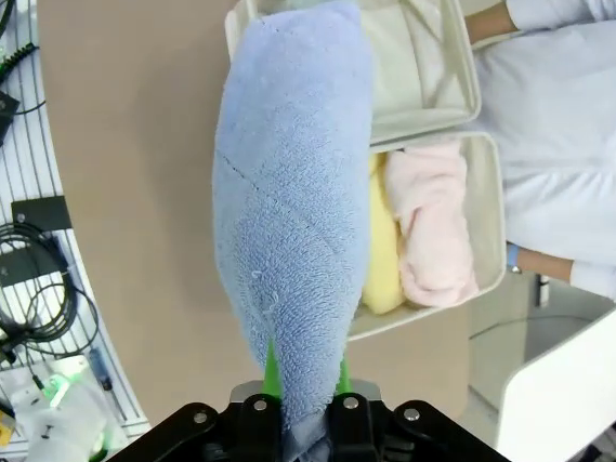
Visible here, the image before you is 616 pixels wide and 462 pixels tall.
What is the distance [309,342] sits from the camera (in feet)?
0.382

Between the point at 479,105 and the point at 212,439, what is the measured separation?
506mm

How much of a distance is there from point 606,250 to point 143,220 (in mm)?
676

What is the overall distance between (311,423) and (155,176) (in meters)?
0.461

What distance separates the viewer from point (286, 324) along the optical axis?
12.1cm

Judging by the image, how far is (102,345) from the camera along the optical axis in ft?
2.162

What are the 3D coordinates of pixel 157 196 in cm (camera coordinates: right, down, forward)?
(-20.2, -4.8, 50.1)

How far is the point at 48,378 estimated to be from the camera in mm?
617

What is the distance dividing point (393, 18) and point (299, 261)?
1.750 ft

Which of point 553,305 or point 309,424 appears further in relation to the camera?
point 553,305

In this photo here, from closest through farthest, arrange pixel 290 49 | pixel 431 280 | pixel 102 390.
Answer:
pixel 290 49, pixel 431 280, pixel 102 390

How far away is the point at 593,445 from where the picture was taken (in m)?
2.510

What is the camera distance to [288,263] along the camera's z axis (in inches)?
5.10

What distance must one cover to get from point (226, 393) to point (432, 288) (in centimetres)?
36.1

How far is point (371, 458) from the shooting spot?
78 millimetres

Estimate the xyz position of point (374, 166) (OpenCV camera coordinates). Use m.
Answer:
(0.081, -0.080, 0.474)

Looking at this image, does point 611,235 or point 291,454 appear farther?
point 611,235

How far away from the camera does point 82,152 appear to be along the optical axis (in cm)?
46.2

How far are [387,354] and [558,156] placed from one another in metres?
0.430

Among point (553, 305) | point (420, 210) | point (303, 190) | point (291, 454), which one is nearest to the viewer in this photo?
point (291, 454)

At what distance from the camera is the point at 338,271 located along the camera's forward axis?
129 mm

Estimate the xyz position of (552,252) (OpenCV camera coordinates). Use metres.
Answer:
(0.416, 0.034, 0.577)

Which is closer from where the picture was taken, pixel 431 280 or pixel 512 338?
pixel 431 280
